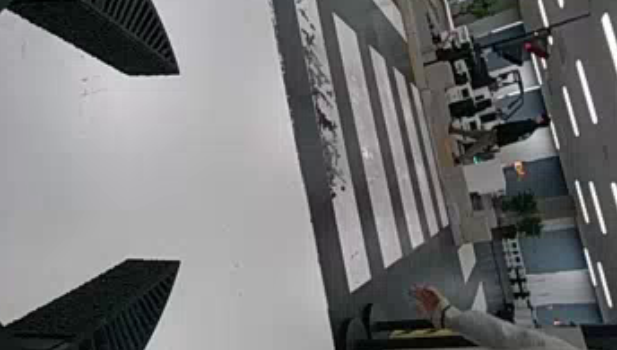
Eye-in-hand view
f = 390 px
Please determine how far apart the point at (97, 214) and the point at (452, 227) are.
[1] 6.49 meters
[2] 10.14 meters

1

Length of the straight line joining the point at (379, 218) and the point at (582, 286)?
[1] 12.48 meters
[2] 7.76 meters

1

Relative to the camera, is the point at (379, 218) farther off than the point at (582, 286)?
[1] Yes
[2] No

2

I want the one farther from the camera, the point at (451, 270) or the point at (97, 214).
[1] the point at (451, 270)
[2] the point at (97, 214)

1

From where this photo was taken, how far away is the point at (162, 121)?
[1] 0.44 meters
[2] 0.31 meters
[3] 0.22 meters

1

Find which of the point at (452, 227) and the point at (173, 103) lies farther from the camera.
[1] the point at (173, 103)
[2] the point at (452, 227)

2

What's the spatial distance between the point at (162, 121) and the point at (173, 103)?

0.03 meters

